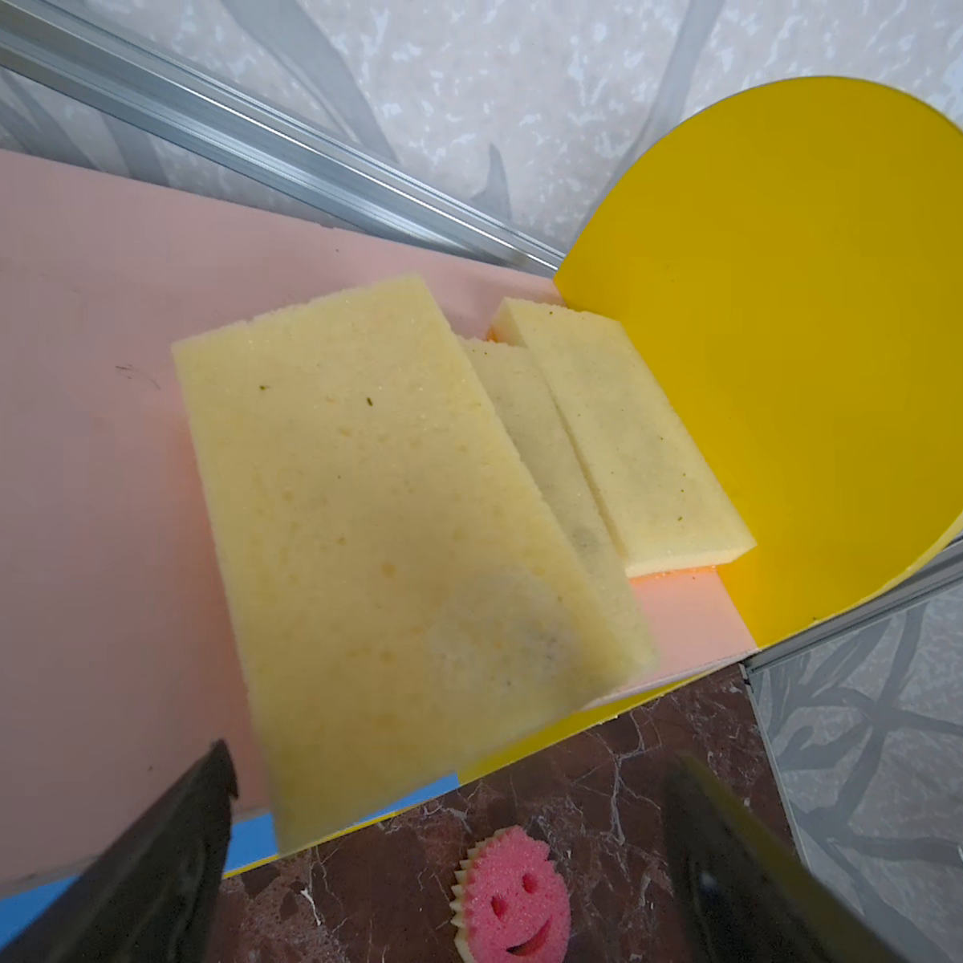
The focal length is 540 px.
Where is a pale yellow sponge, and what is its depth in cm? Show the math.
Pixel: (676, 523)
Edges: (549, 304), (696, 566)
Size in the image = sqrt((696 - 549)**2 + (566 - 304)**2) = 300 px
Real size ~ 11.6 cm
Distance = focal length * real size / size in the image = 540 * 11.6 / 300 = 20.9 cm
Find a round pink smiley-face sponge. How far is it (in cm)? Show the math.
Pixel: (509, 904)
Edges: (454, 894), (567, 894)
Size in the image = 567 - 454 = 113 px
Real size ~ 10.4 cm
Distance = focal length * real size / size in the image = 540 * 10.4 / 113 = 49.7 cm
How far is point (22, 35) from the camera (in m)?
0.27
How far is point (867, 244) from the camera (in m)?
0.17
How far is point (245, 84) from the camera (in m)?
0.30
